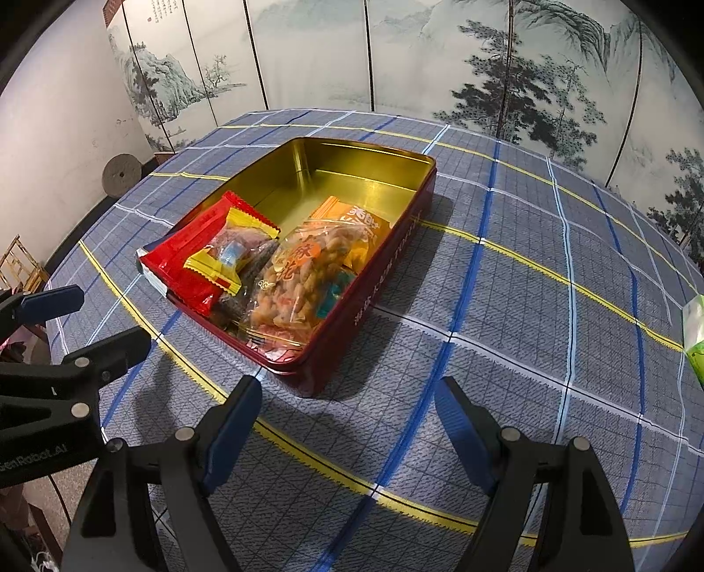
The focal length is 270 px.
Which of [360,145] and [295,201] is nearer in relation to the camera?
[360,145]

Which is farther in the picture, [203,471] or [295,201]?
[295,201]

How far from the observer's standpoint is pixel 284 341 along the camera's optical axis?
0.141 m

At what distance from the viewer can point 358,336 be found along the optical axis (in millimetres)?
180

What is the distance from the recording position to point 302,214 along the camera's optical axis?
0.862 ft

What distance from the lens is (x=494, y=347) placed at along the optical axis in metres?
0.165

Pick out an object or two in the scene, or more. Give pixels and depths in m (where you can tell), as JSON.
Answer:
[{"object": "green-and-white pack", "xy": [695, 335]}, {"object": "red tin", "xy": [374, 282], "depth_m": 0.170}, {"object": "yellow candy pack", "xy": [229, 260], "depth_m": 0.150}, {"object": "red pack", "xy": [167, 257], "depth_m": 0.144}]

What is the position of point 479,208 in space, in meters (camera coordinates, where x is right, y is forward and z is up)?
(0.142, 0.252, 0.103)

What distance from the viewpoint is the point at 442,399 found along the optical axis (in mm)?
100

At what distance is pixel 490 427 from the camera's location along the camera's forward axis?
0.234 feet

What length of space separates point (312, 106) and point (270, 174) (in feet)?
3.138

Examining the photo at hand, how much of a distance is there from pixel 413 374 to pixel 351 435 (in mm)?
53

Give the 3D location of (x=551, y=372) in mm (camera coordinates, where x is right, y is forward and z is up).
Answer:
(146, 149, -48)

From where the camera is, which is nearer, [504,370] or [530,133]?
[504,370]

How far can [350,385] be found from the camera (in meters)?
0.161

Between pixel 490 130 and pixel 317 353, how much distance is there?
97.1cm

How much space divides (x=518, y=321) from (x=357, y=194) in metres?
0.203

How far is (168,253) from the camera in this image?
0.145 m
